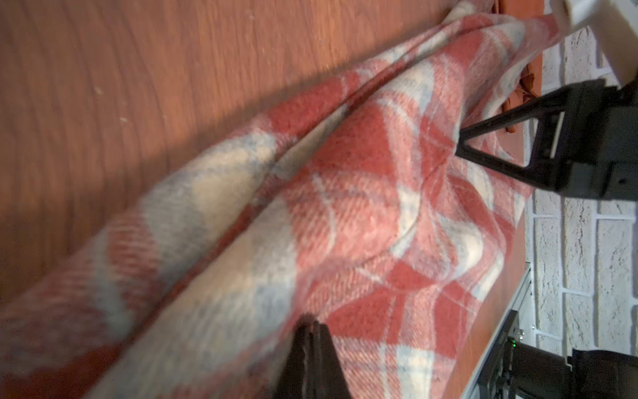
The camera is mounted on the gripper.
### What's the distance from my viewpoint to the surface at (x=409, y=269)? Roughly is fine. Reply in plain English.
Somewhere near 13 cm.

### What's the distance from my viewpoint to the surface at (x=317, y=66)? Roughly is fine. Reply in plain English.
Somewhere near 11 cm.

### What's the distance from my viewpoint to the surface at (x=84, y=213)? Roughly is fine. Reply in plain English.
Somewhere near 6 cm.

### What's the distance from my viewpoint to the surface at (x=550, y=141)? Roughly is fine. Reply in plain English.
Somewhere near 16 cm.

### What's the distance from my viewpoint to the surface at (x=503, y=372)? Roughly is fine. Reply in plain English.
Somewhere near 31 cm.

### What's the distance from my viewpoint to the surface at (x=262, y=119)? Roughly is fine. Reply in plain English.
Somewhere near 9 cm.

